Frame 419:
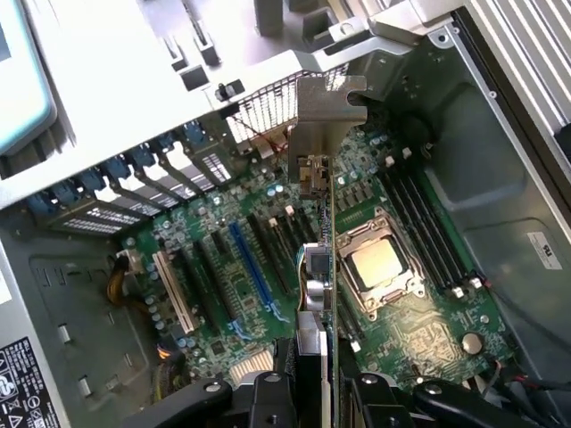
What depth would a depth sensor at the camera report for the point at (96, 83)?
From the lens, the point at (96, 83) is about 41 cm away.
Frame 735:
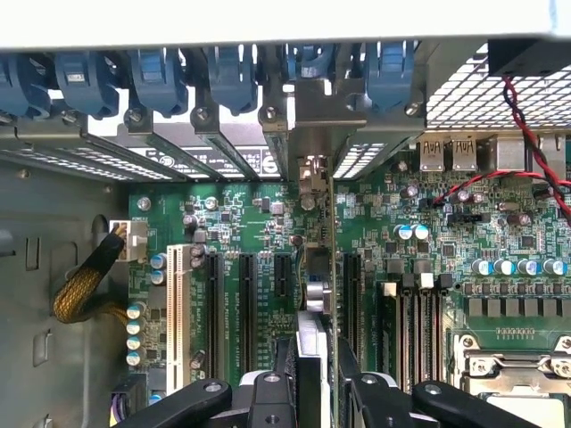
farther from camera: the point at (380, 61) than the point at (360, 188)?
no
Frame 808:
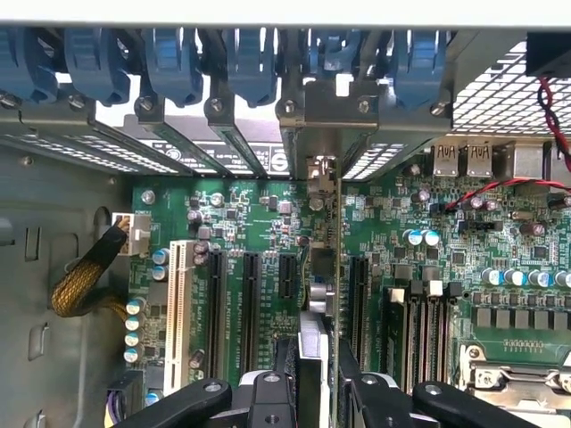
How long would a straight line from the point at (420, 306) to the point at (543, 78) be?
Taking depth into account, the point at (420, 306) and the point at (543, 78) are 14 cm apart.
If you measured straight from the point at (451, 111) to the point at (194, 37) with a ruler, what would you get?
Measured in 3D, the distance from the point at (451, 111) to the point at (194, 37) is 7 cm.
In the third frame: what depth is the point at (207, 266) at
The camera sees the point at (207, 266) at a depth of 20 cm.
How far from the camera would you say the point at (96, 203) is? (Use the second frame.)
The point at (96, 203) lies at roughly 20 cm from the camera.
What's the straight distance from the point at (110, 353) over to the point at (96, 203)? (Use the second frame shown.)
The Euclidean distance from the point at (110, 353) to the point at (96, 203) measures 9 cm.
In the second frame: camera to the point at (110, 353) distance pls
Measured from the camera, the point at (110, 353) is 21 cm away.
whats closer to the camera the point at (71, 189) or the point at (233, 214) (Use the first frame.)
Of the point at (233, 214) and the point at (71, 189), the one nearer the lens is the point at (71, 189).
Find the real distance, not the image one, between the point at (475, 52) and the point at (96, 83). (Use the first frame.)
Taking depth into account, the point at (475, 52) and the point at (96, 83) are 40 cm apart.
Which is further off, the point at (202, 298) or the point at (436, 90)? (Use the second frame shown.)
Comparing how far the point at (202, 298) and the point at (436, 90) are from the camera, the farther is the point at (202, 298).
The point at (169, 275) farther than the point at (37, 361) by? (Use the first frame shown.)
The difference in camera distance, the point at (169, 275) minus the point at (37, 361), is 14 cm.
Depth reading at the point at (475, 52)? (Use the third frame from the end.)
The z-distance from the camera to the point at (475, 52) is 23 cm.
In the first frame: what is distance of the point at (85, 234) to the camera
From where the picture was taken, the point at (85, 234) is about 32 cm away.
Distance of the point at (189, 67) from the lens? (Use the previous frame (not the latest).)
Relative to the camera, the point at (189, 67) sits at a depth of 10 cm.
